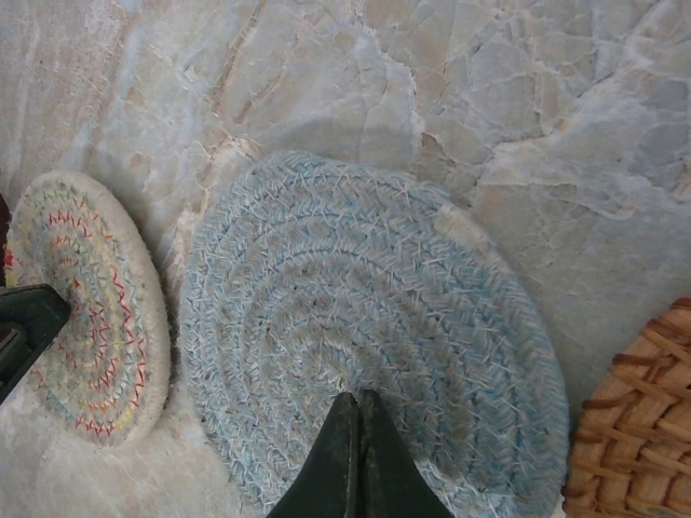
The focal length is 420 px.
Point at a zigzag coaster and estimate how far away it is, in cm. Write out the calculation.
Location: (86, 313)
Edges: (62, 170), (116, 445)
Size in the image = √((116 − 62)² + (445 − 170)²) = 280 px
Real size ≈ 10.1 cm
Depth = focal length × real size ÷ size in the image = 420 × 10.1 ÷ 280 = 15.2 cm
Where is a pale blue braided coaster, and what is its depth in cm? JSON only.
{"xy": [367, 324], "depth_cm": 9.4}
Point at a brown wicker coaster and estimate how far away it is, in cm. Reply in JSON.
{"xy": [642, 421], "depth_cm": 7.0}
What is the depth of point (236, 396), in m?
0.119
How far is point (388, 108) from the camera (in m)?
0.092
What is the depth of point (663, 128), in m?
0.068
